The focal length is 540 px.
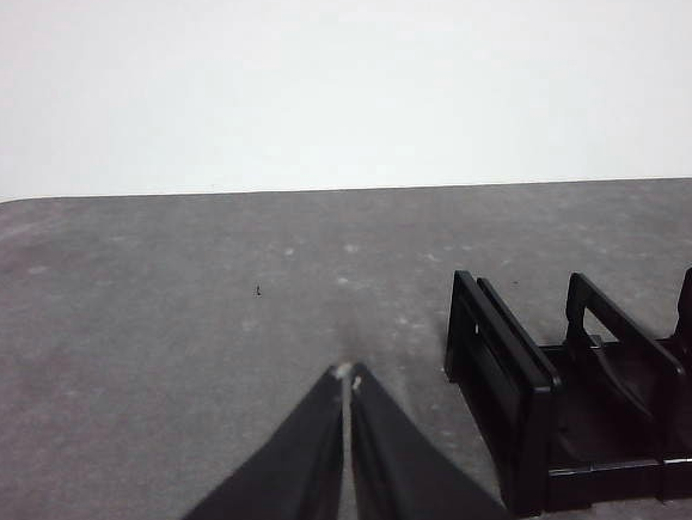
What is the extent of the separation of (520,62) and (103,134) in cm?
54.2

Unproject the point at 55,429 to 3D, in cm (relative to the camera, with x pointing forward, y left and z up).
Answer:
(32.8, 17.3, -10.1)

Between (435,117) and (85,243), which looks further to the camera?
(435,117)

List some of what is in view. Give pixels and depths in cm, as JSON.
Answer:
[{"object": "rack", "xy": [518, 408], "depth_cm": 25.7}]

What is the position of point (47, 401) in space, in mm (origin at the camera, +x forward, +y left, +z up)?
(352, 192, -90)

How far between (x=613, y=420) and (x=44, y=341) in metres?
0.397

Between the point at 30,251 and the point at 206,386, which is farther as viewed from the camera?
the point at 30,251

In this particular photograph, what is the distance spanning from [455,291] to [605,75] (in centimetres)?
53.3

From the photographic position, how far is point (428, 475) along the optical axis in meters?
0.078

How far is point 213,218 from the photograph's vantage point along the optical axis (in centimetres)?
65.2

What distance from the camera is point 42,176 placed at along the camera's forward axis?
0.706 m

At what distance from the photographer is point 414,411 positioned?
0.342 metres

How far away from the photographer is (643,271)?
0.522 metres

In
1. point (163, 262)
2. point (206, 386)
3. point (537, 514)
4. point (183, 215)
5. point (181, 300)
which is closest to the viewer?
point (537, 514)

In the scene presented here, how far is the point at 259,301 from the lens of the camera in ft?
1.531

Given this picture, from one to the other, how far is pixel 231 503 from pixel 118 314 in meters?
0.412

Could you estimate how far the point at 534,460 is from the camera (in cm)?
25.8

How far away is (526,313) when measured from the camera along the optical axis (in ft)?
1.482
